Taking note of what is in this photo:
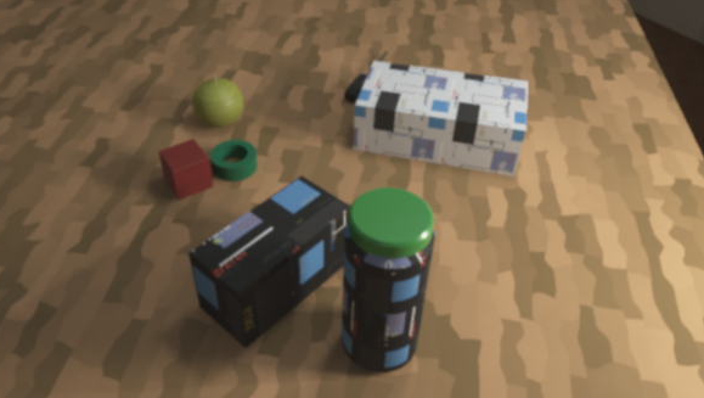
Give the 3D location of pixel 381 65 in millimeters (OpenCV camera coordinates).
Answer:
(35, -160, 734)

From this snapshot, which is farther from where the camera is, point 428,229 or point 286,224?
point 286,224

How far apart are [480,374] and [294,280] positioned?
0.17 metres

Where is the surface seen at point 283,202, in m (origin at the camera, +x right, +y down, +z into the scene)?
(-0.060, 0.003, 0.541)

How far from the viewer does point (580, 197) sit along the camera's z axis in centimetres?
66.7

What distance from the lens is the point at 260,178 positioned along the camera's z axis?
2.210 feet

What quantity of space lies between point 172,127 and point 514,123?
39.8 cm

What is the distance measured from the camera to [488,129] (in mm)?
655

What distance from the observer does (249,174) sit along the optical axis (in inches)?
26.48

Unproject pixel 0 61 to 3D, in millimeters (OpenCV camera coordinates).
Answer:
(-503, -196, 842)

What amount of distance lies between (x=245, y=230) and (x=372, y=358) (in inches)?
5.72

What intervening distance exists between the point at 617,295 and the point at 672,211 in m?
0.14

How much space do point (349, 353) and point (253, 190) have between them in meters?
0.23

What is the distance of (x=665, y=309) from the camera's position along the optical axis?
0.56 meters

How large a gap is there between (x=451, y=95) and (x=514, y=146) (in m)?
0.09

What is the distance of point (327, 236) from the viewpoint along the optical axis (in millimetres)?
533

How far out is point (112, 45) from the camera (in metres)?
0.88

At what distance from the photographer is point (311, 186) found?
1.830 ft

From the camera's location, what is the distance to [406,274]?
1.382 feet
